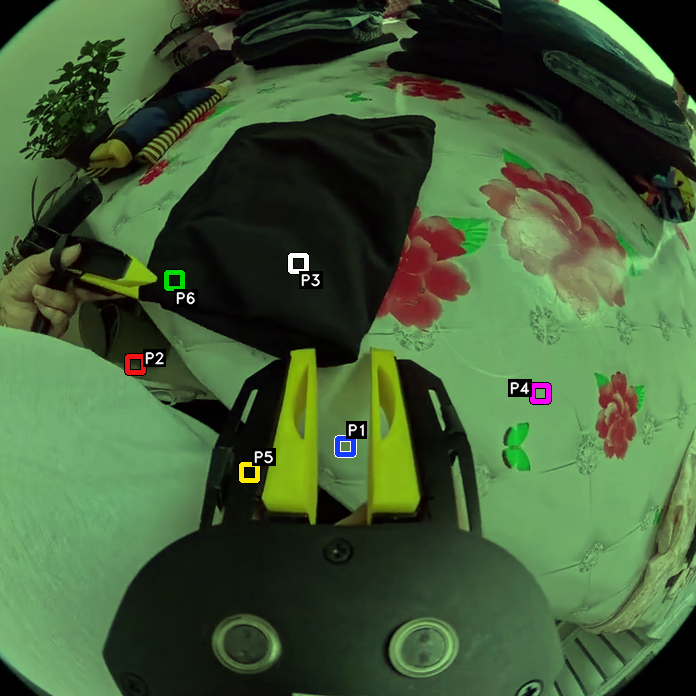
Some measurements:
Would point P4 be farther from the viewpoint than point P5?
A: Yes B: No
A
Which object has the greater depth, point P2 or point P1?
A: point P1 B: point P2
B
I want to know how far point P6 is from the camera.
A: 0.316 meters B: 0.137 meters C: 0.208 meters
C
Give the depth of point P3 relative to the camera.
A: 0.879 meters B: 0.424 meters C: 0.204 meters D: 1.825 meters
C
